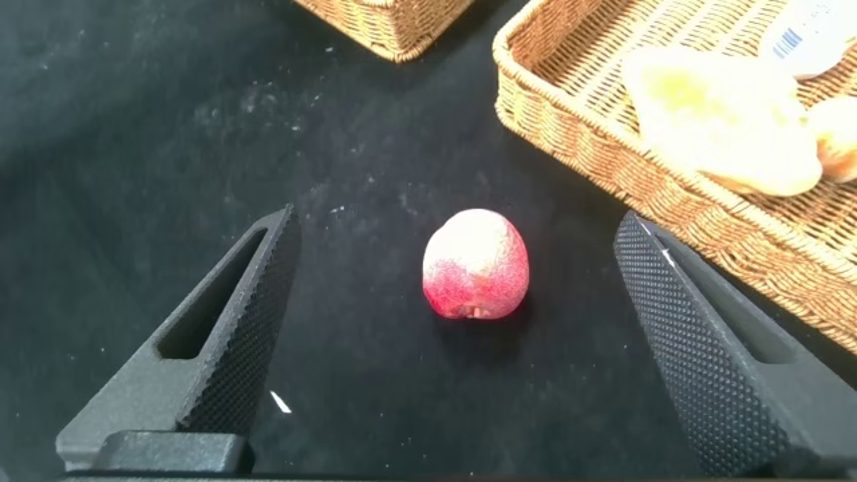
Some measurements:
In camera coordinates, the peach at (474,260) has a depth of 10.0 inches.
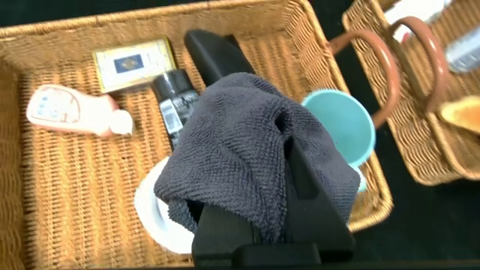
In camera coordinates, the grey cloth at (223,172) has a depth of 3.0 inches.
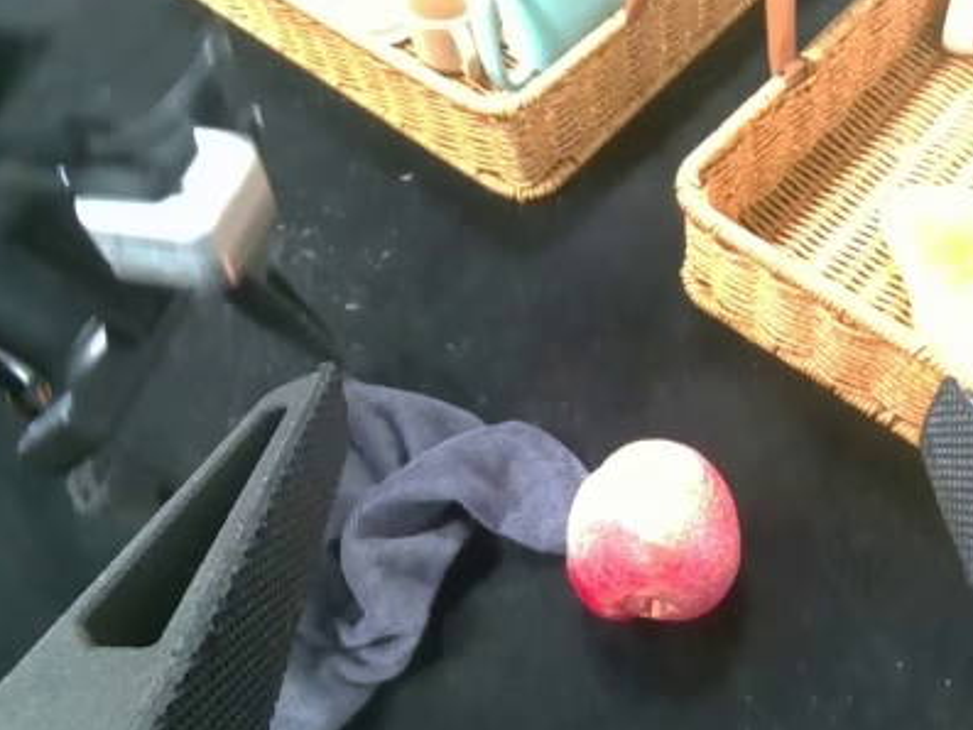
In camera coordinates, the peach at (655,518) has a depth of 11.4 inches.
